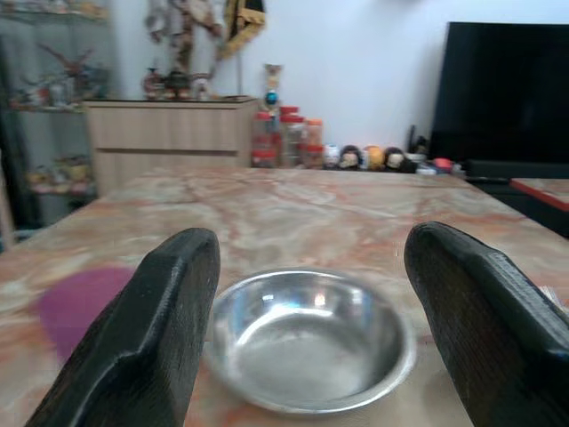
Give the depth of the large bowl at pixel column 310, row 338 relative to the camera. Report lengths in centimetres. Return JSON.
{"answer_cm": 34.3}
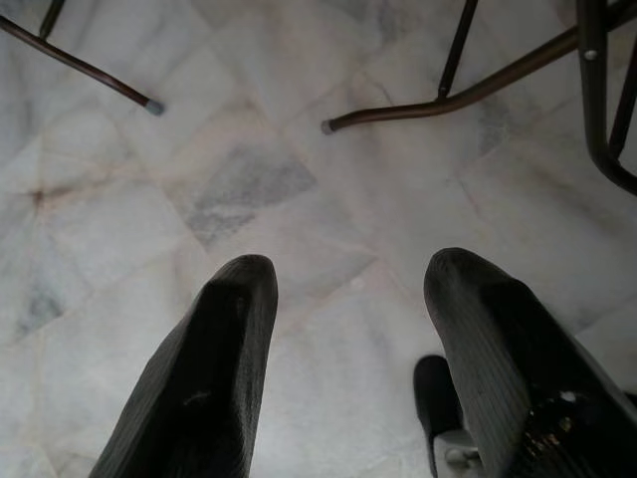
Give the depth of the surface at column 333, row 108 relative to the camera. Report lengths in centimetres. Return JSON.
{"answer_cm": 80.6}
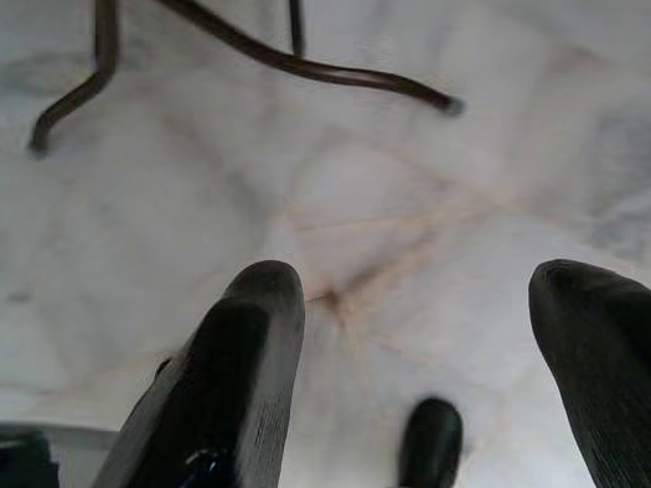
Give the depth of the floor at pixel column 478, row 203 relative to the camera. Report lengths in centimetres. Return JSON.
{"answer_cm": 67.0}
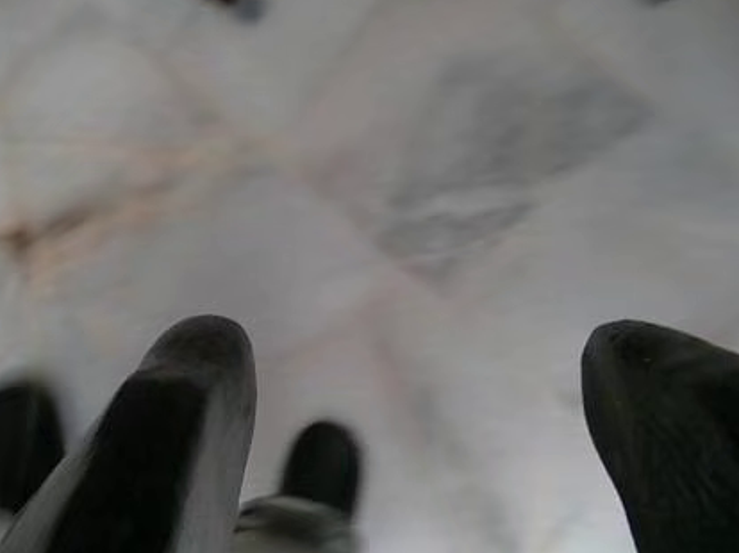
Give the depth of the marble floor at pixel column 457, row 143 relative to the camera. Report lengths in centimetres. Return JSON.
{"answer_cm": 66.5}
